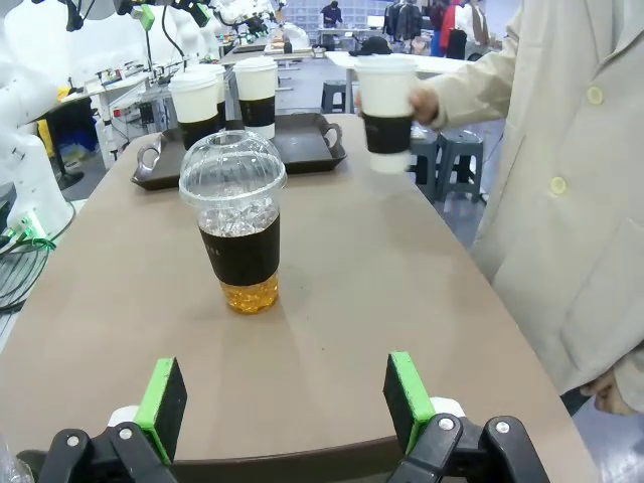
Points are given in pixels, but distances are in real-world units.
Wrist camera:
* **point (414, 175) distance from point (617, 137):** 86in.
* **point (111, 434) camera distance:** 3in.
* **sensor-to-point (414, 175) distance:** 93in.
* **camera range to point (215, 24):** 91in.
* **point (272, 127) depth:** 29in.
